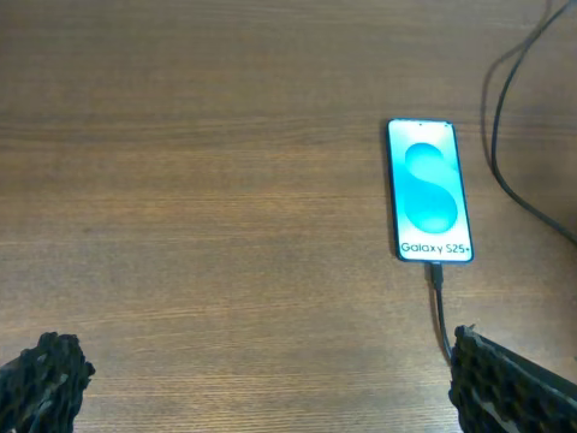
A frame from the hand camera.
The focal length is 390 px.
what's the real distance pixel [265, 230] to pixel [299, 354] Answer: about 4.6 inches
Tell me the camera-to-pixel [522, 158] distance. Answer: about 17.4 inches
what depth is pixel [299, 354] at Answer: about 13.5 inches
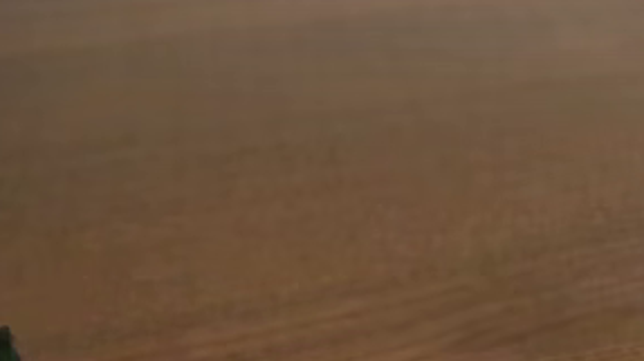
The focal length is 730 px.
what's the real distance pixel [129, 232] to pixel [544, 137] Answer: about 8.4 inches
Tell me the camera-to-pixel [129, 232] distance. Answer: about 13.7 inches
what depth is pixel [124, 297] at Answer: about 12.6 inches
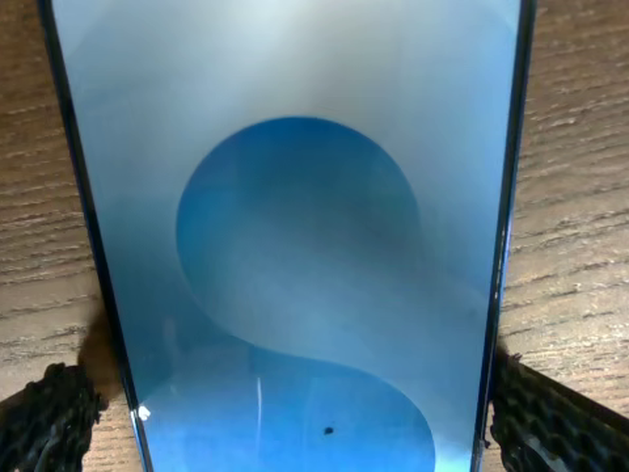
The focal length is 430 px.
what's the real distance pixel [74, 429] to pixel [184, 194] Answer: about 2.2 inches
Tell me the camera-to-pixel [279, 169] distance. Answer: about 3.0 inches
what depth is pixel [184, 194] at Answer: about 3.1 inches
